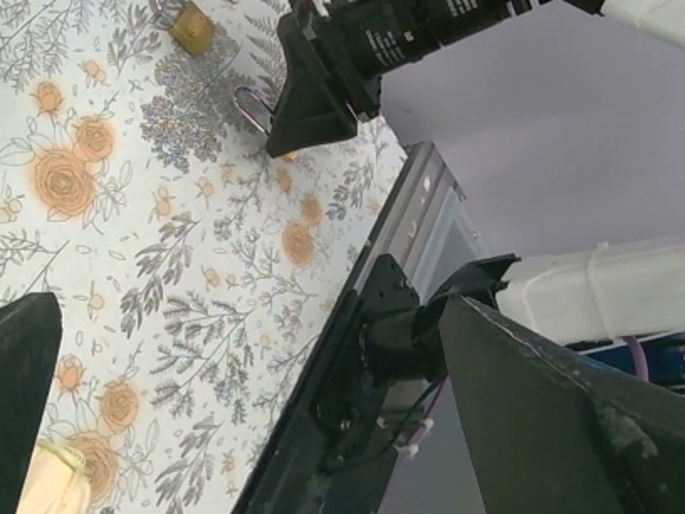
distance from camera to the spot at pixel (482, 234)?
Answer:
Maybe 85.5 centimeters.
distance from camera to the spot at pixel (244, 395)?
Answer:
Maybe 47.4 centimeters.
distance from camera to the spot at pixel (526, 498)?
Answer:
Maybe 11.2 centimeters.
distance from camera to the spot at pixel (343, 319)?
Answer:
Maybe 58.3 centimeters.
